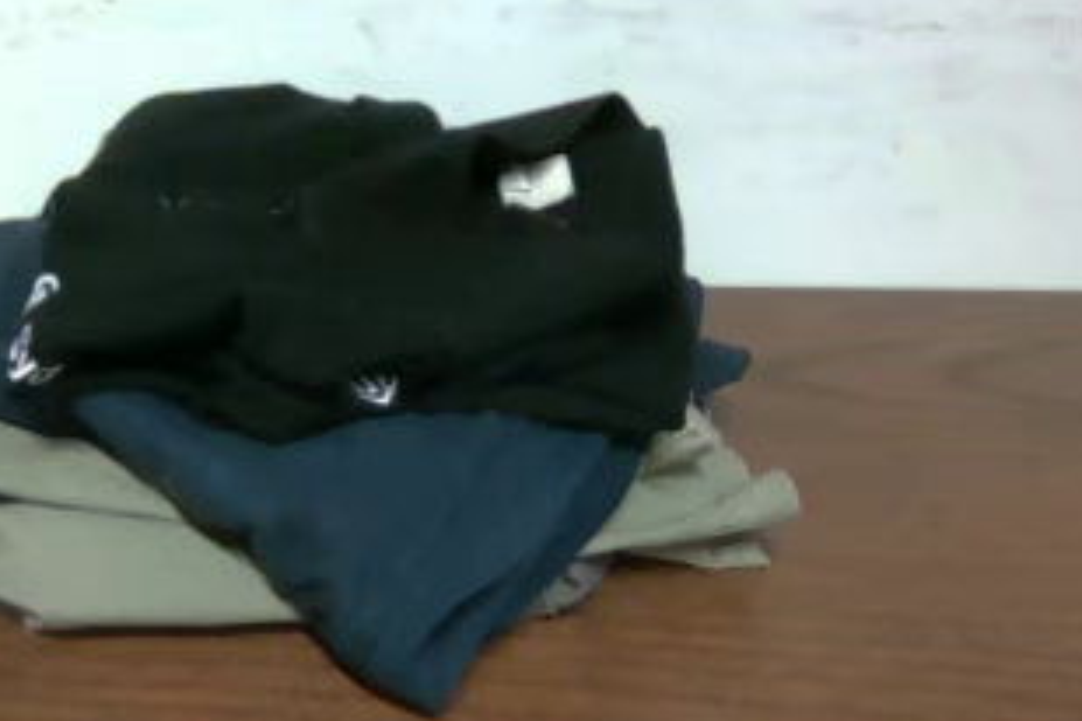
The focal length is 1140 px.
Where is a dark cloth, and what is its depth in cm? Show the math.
Location: (306, 281)
Edge pixels: (47, 264), (681, 264)
Span in pixels = 681 - 47 = 634 px
True span ≈ 20.5 cm
Depth = focal length × true span / span in pixels = 1140 × 20.5 / 634 = 36.9 cm
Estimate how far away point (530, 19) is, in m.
0.55
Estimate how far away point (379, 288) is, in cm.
35.9
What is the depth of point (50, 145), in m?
0.58
